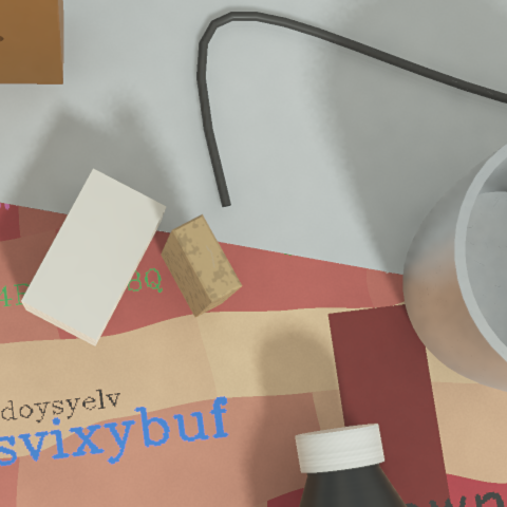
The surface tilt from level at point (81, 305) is 0 deg.
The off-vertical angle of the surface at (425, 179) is 90 deg.
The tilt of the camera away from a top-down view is 13 deg.
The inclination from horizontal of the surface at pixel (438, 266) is 89 deg.
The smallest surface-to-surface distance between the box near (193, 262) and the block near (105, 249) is 6 mm.
